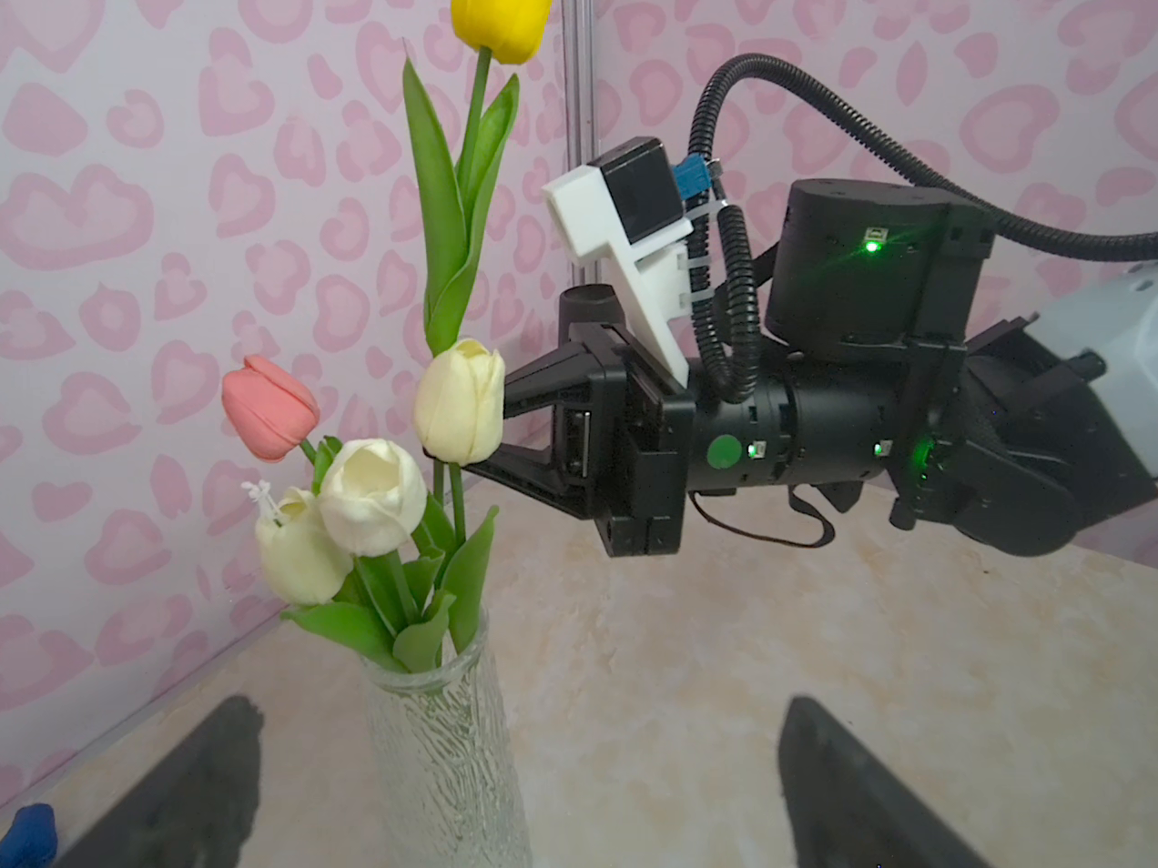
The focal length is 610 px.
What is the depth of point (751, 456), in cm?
25.9
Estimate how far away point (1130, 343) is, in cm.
22.6
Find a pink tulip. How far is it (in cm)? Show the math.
Pixel: (271, 407)
Edges: (236, 370), (299, 443)
Size in pixels = √((299 - 236)² + (443 - 370)²) = 96 px
Actual size ≈ 4.3 cm
Distance = focal length · actual size / size in pixels = 610 · 4.3 / 96 = 27.3 cm
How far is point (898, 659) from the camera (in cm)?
49.2
